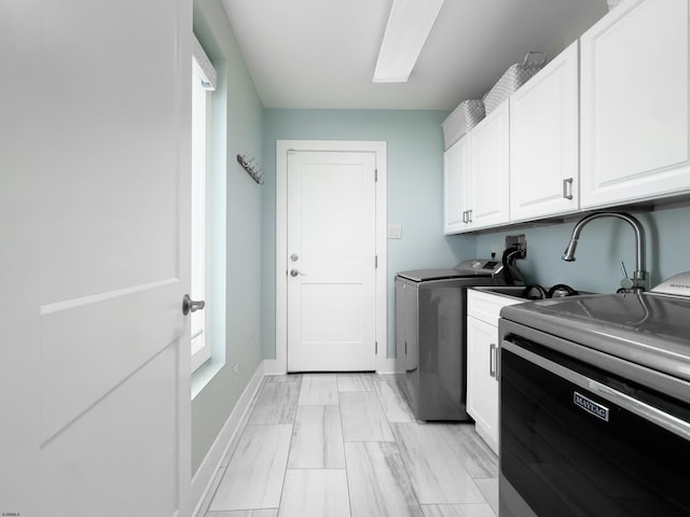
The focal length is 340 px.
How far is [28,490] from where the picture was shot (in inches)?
17.3

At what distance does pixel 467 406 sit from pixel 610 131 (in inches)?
64.5

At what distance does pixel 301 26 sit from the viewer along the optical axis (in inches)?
74.8

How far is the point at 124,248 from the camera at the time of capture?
0.67 m

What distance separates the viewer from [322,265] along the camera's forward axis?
9.86 feet

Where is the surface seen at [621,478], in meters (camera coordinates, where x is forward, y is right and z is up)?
(0.66, 0.54, -0.43)

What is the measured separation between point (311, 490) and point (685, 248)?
1.78 metres

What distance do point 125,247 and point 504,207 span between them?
188 centimetres

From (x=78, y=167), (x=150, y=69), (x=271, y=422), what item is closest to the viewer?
(x=78, y=167)

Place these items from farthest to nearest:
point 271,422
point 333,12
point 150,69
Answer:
point 271,422 → point 333,12 → point 150,69

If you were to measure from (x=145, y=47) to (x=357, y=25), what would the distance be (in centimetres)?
150

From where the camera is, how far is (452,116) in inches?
104

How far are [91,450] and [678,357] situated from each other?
3.29ft

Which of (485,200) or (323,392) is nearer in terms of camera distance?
(485,200)

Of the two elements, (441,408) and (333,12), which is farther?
(441,408)

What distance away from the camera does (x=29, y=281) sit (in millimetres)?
442

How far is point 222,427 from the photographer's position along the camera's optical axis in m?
1.73

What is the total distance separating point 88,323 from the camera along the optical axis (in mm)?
560

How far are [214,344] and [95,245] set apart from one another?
1.37m

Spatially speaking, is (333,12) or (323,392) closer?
(333,12)

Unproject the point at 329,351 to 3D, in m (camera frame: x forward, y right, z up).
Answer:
(3.01, -0.14, -0.83)

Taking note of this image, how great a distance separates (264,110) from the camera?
2979 mm

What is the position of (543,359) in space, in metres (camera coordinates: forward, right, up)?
(0.86, 0.50, -0.26)
